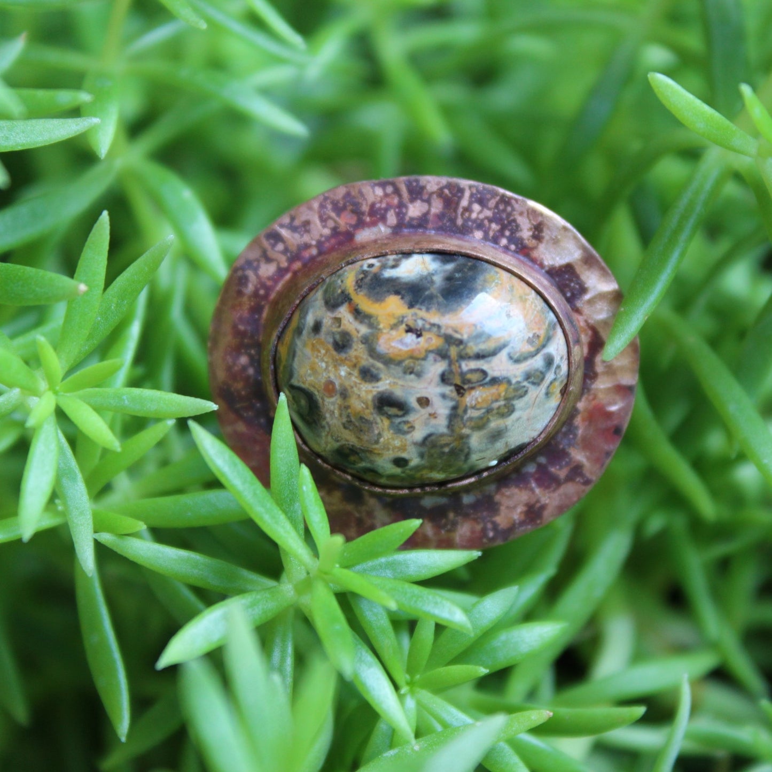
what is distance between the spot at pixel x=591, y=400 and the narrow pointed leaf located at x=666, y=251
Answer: 1.5 cm
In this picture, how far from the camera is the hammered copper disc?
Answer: 10.9 cm
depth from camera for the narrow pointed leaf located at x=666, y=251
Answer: 11.0 cm
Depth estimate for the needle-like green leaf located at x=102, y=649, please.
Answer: 10.7 cm
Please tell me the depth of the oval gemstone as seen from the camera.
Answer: 10.3 cm
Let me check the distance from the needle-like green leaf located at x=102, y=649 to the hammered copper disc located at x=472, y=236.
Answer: 4.8 cm
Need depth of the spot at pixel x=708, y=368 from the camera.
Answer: 11.6 cm
